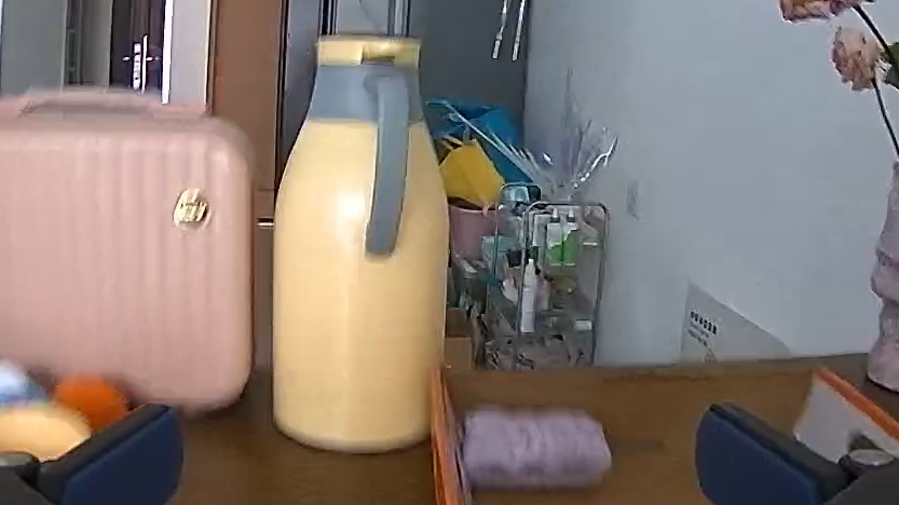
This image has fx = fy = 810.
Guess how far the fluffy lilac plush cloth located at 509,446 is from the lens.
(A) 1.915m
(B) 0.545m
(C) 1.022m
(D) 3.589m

B

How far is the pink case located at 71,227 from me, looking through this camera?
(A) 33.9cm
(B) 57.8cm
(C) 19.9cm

B

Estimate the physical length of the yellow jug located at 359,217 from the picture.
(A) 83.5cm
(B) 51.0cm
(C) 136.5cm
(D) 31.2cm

D

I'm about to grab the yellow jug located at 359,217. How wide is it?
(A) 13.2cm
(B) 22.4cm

A

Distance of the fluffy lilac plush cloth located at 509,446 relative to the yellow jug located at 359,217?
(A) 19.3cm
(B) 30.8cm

A

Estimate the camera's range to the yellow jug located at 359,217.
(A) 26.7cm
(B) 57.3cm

B

